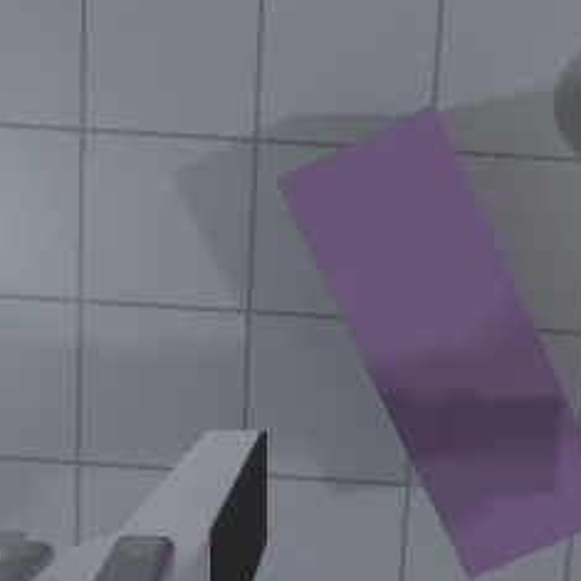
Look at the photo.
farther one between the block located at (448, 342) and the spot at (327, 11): spot at (327, 11)
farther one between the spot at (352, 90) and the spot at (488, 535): spot at (352, 90)
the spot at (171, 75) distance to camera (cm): 21.7
